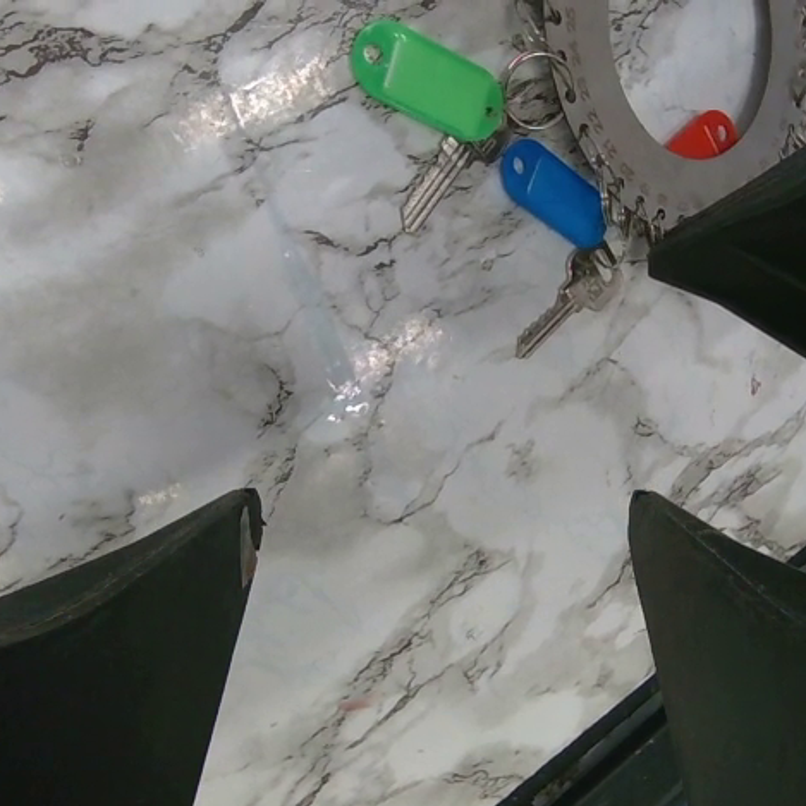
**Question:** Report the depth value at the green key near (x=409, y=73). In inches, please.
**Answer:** 8

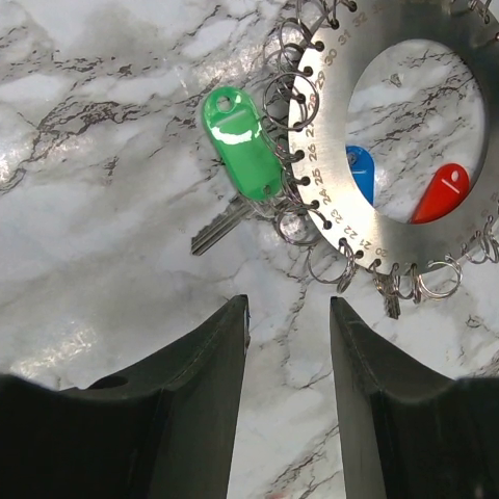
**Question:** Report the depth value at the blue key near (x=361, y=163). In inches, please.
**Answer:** 7

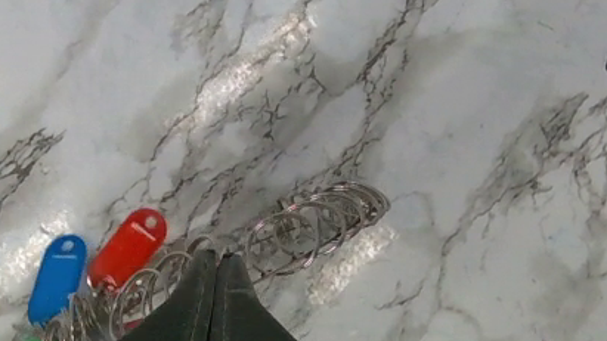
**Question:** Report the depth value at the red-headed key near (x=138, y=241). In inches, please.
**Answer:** 11

